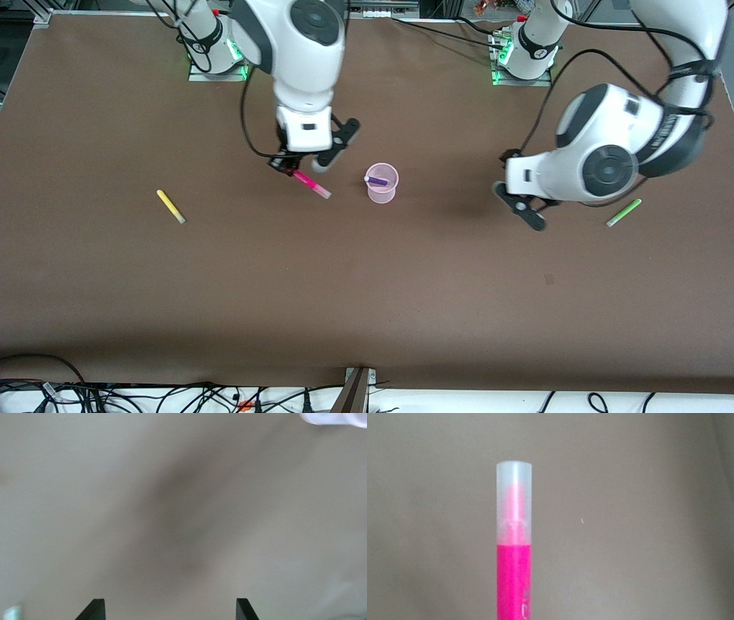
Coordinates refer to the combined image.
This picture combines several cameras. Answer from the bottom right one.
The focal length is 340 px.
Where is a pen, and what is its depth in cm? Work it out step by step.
Position in the image: (514, 597)
Opposite edges: (497, 608), (531, 608)
Size in the image = 531 − 497 = 34 px
Real size ≈ 1.4 cm
Depth = focal length × real size / size in the image = 340 × 1.4 / 34 = 14.0 cm
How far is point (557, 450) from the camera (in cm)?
46.0
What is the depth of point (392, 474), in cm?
41.1
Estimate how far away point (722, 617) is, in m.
0.643
